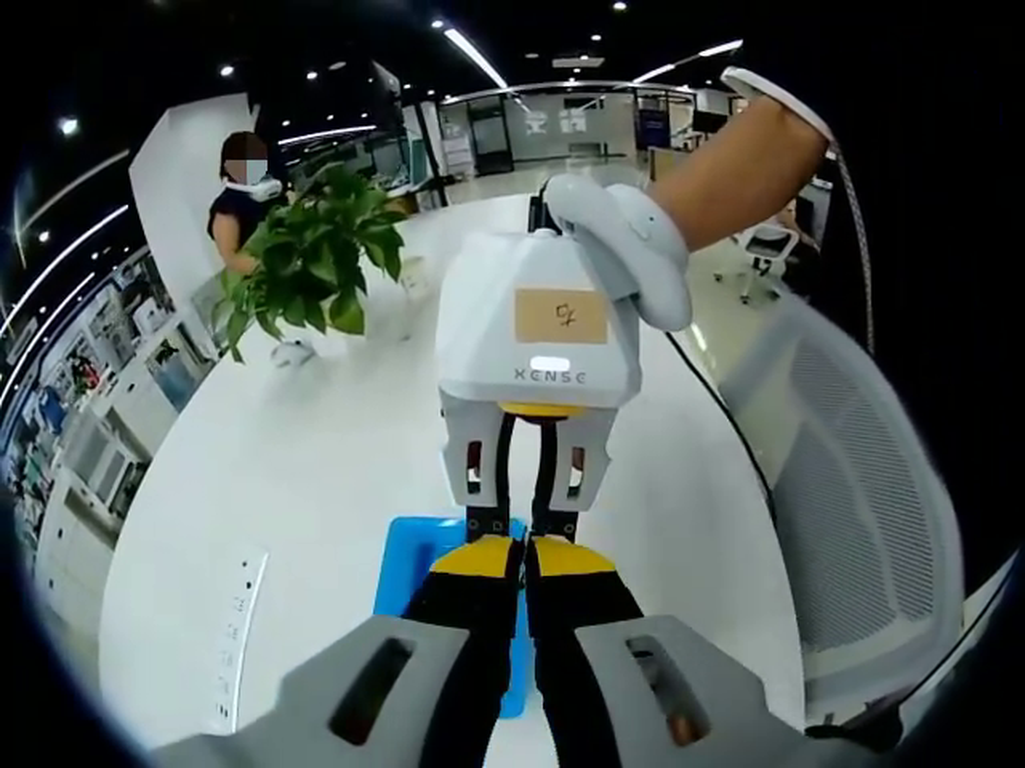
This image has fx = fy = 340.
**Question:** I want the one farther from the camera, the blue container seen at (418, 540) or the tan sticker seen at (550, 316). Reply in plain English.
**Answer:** The farther one is the blue container.

